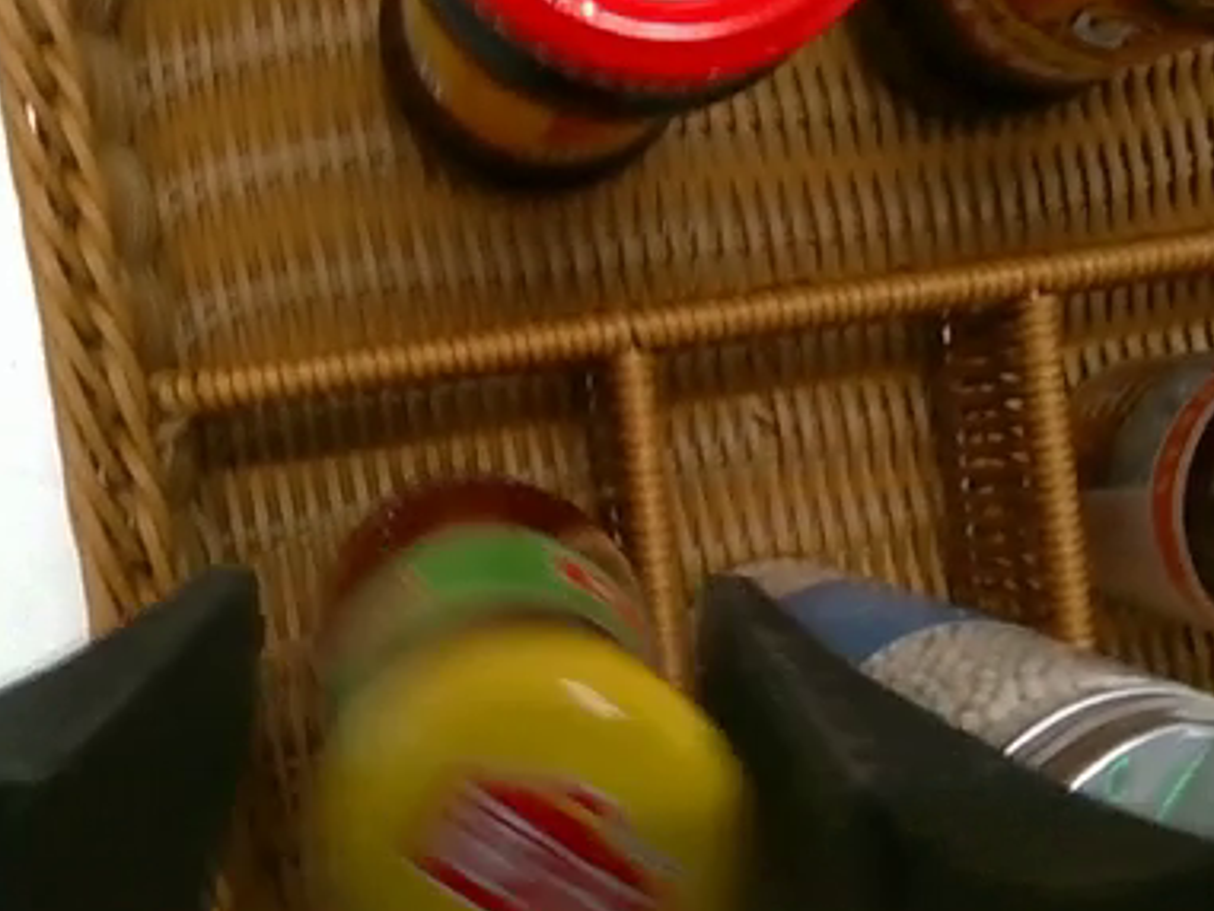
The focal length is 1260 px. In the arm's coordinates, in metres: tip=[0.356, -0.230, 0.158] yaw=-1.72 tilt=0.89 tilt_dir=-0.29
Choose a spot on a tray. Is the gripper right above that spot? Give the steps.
Tray: pixel (205, 58)
Where the gripper would land: (472, 601)
Gap right in the image ≈ -0.042 m
Gap up in the image ≈ 0.104 m
Image right, in the arm's axes = (cos(yaw), sin(yaw)) = (cos(-1.72), sin(-1.72)) = (-0.149, -0.989)
Image up, in the arm's axes = (-sin(yaw), cos(yaw)) = (0.989, -0.149)
Move = gap right × image right + gap up × image up = -0.042 × (-0.149, -0.989) + 0.104 × (0.989, -0.149) = (0.109, 0.026) m
Goal = tip + move = (0.356, -0.230) + (0.109, 0.026) = (0.465, -0.204) m
Distance to move = √(0.109² + 0.026²) = 0.112 m
Lined up (within 0.02 m)? 0.112 ≥ 0.02, so no
